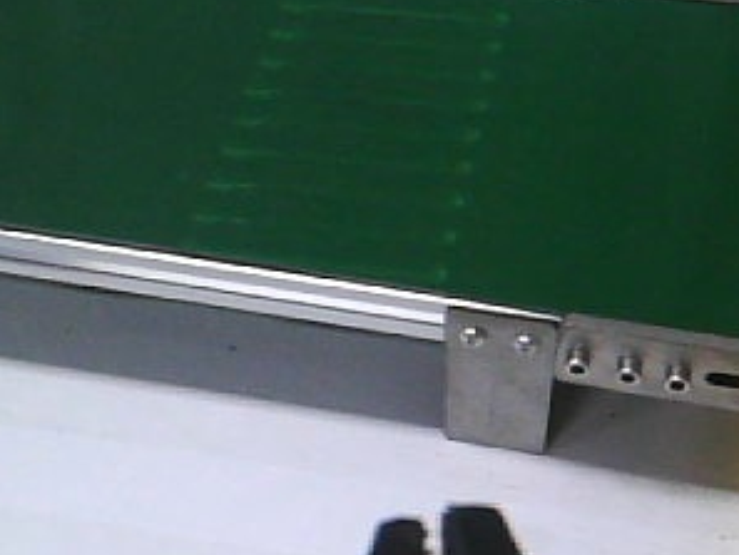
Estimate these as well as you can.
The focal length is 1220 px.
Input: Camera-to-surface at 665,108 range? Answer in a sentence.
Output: Looking through the camera, the surface at 665,108 is about 39.5 cm away.
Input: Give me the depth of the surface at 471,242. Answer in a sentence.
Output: The picture puts the surface at 471,242 at a depth of 36.3 cm.
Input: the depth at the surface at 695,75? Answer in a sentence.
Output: The surface at 695,75 is at a depth of 40.4 cm.
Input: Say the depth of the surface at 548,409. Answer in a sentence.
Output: From the lens, the surface at 548,409 is about 37.6 cm away.
